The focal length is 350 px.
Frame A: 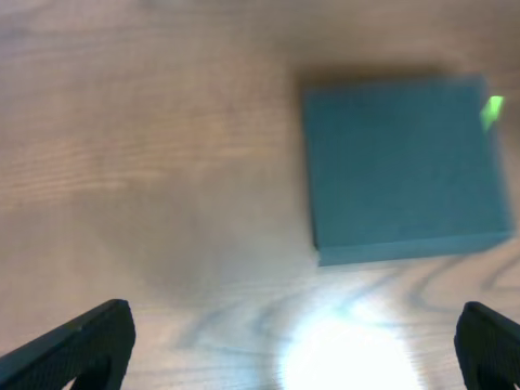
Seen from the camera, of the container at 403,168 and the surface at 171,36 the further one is the surface at 171,36.
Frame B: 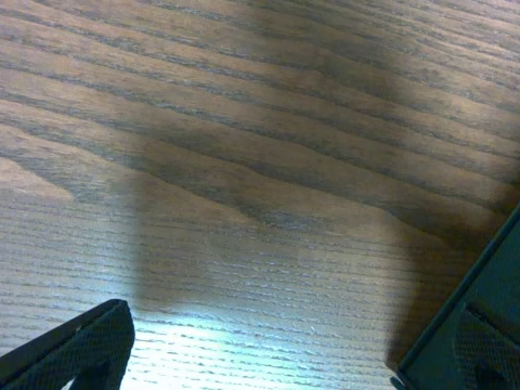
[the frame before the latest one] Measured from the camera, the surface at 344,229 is thirty-seven centimetres away.
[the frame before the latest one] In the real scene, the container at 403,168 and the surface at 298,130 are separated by sixteen centimetres, point to point.
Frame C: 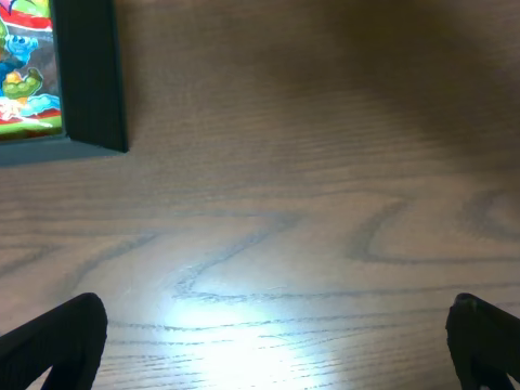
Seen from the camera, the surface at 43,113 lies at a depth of twenty-two centimetres.
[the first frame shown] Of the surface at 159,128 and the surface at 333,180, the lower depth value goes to the surface at 333,180.
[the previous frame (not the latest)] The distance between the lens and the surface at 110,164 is fifteen centimetres.
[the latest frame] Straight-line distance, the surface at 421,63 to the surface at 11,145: twenty-nine centimetres.
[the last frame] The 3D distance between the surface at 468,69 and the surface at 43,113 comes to thirty centimetres.
